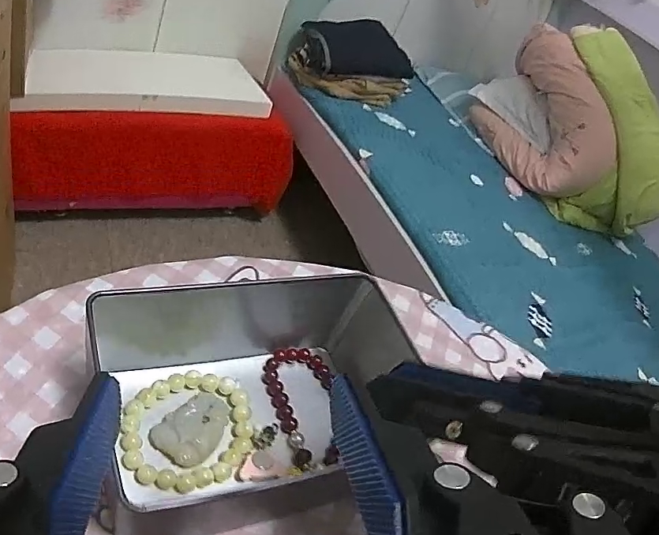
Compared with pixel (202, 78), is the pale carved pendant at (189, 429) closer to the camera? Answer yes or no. yes
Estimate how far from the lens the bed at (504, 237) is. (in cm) approximately 113.4 cm
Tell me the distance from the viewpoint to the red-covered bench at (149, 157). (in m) approximately 1.150 m
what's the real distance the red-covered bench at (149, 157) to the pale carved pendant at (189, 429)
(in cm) approximately 106.6 cm
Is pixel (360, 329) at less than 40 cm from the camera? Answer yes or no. yes
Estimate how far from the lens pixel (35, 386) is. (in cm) approximately 20.9 cm
